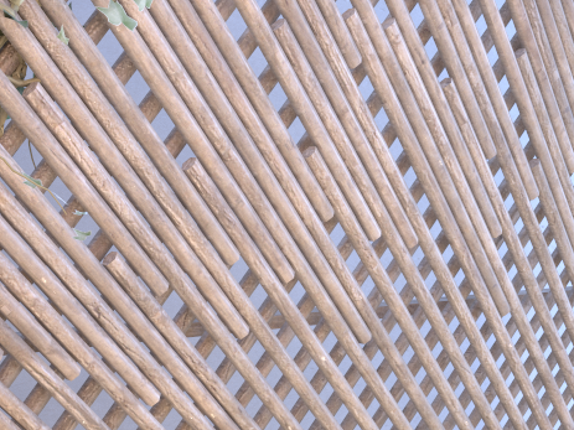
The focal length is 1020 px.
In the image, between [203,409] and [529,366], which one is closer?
[203,409]

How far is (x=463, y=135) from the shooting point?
2.58m

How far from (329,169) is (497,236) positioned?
1.97ft

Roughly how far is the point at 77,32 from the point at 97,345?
1.59ft

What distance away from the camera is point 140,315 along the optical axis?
195 cm

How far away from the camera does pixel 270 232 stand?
218 centimetres

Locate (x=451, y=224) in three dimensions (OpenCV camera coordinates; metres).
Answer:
(0.38, 0.03, 2.56)

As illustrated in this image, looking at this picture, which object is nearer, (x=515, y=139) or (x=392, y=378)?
(x=515, y=139)

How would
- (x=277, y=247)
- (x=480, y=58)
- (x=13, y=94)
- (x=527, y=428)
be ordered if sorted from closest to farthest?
(x=13, y=94), (x=277, y=247), (x=480, y=58), (x=527, y=428)

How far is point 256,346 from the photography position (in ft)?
12.5

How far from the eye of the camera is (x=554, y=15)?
277cm

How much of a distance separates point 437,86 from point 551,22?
0.42 m

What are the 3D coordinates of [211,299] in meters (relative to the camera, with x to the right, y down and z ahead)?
(-0.15, 0.15, 2.07)

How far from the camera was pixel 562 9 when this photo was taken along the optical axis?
9.09 ft

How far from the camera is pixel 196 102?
2026mm

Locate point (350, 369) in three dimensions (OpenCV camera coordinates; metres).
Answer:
(0.15, 0.34, 2.47)

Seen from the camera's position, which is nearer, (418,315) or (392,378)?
(418,315)

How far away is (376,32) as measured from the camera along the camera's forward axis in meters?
2.34

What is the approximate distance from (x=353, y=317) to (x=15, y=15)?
37.0 inches

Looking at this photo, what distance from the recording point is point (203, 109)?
6.68ft

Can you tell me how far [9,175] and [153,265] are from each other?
317mm

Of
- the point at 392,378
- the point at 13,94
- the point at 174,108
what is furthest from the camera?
the point at 392,378

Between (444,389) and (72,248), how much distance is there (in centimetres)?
113
